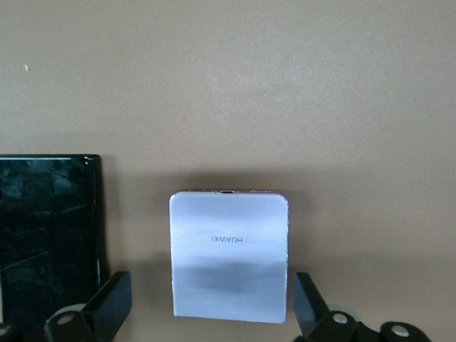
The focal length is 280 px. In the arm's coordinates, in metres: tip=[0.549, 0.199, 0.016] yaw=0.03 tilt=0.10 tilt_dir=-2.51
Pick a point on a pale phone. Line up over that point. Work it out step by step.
Pale phone: pixel (230, 233)
Spot straight below the gripper: (215, 270)
Gap right in the picture ≈ 0.010 m
Gap up in the picture ≈ 0.025 m
Picture right, in the arm's axes = (cos(yaw), sin(yaw)) = (cos(0.03), sin(0.03)) = (1.000, 0.030)
Picture up, in the arm's axes = (-sin(yaw), cos(yaw)) = (-0.030, 1.000)
Move = gap right × picture right + gap up × picture up = 0.010 × (1.000, 0.030) + 0.025 × (-0.030, 1.000) = (0.009, 0.025) m
Target = tip + move = (0.549, 0.199) + (0.009, 0.025) = (0.558, 0.224) m
Distance to move = √(0.009² + 0.025²) = 0.027 m
Already lined up (within 0.02 m)? 0.027 ≥ 0.02, so no
